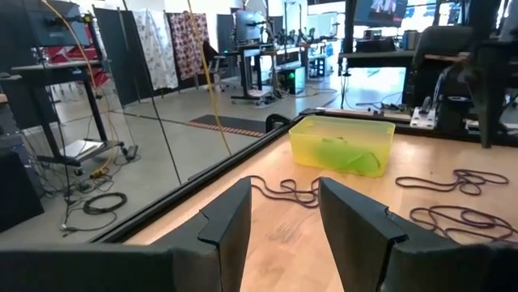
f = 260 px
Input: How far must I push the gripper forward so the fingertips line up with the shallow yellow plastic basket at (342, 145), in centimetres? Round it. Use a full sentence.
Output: Only counting the approach direction, the shallow yellow plastic basket is forward of the fingertip plane by 34 cm.
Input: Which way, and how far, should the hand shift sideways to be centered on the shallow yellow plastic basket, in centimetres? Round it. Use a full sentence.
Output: With respect to the gripper tips, the lateral displacement of the shallow yellow plastic basket is 13 cm right.
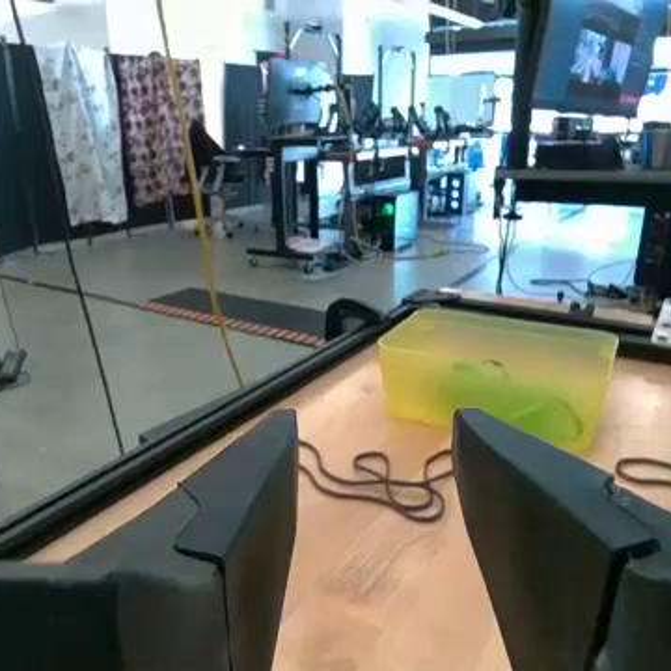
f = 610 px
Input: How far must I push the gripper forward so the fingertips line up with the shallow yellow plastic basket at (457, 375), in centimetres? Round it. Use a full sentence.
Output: Only counting the approach direction, the shallow yellow plastic basket is forward of the fingertip plane by 35 cm.
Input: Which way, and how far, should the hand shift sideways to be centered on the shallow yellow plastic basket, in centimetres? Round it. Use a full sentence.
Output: With respect to the gripper tips, the lateral displacement of the shallow yellow plastic basket is 10 cm right.
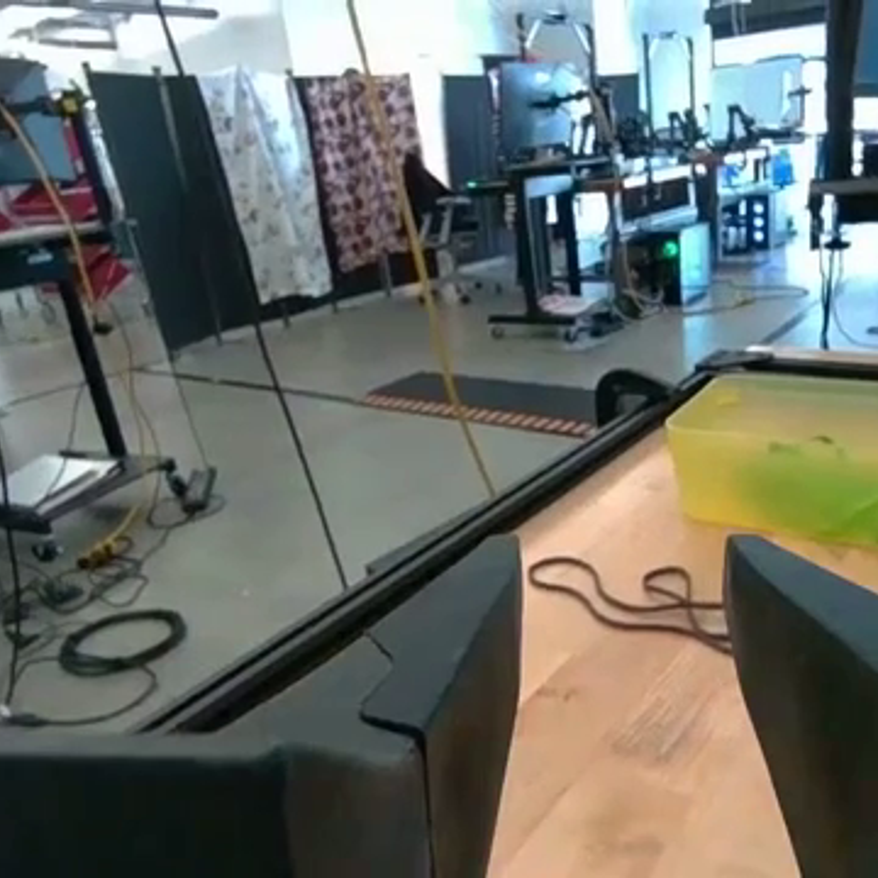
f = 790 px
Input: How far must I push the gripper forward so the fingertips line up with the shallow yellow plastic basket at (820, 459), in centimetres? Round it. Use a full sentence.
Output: Only counting the approach direction, the shallow yellow plastic basket is forward of the fingertip plane by 34 cm.
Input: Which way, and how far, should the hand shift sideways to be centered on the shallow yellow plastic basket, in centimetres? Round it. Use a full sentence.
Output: With respect to the gripper tips, the lateral displacement of the shallow yellow plastic basket is 15 cm right.
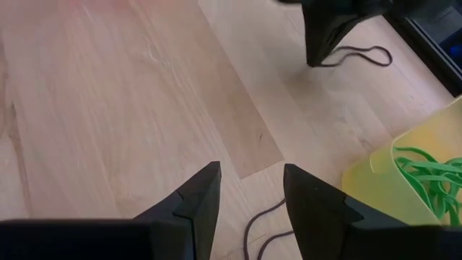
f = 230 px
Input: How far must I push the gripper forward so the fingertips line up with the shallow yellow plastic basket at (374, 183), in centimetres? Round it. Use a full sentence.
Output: Only counting the approach direction, the shallow yellow plastic basket is forward of the fingertip plane by 6 cm.
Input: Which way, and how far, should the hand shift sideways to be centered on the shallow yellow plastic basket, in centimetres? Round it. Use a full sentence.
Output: With respect to the gripper tips, the lateral displacement of the shallow yellow plastic basket is 10 cm right.
